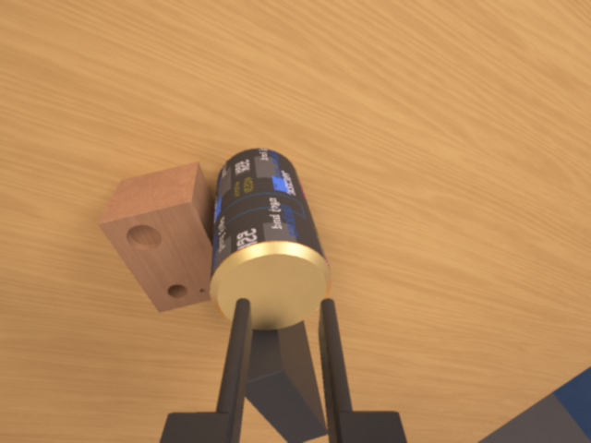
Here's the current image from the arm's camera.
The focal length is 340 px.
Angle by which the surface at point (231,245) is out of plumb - 0 degrees
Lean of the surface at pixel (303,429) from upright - 90 degrees
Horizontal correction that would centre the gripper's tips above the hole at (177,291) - 0.112 meters
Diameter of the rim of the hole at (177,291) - 0.015 meters
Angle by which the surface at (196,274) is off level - 0 degrees
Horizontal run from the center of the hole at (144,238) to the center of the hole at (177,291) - 0.054 meters
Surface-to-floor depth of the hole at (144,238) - 0.006 meters
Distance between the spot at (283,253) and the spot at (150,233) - 0.113 meters
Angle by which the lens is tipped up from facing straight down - 37 degrees
